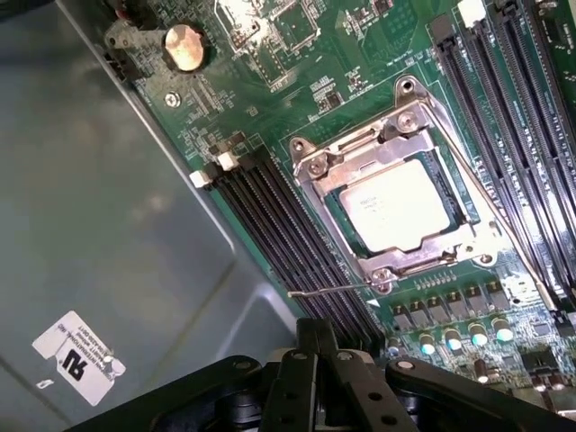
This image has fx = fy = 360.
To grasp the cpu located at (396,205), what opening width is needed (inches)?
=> Just about 1.7 inches.
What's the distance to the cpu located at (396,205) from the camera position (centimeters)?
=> The depth is 17.0 centimeters.
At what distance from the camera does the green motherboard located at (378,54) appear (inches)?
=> Close to 5.8 inches.
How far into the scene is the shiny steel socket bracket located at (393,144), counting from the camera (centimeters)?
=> 15.7 centimeters.
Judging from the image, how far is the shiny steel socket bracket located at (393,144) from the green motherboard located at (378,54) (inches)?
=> About 1.5 inches.
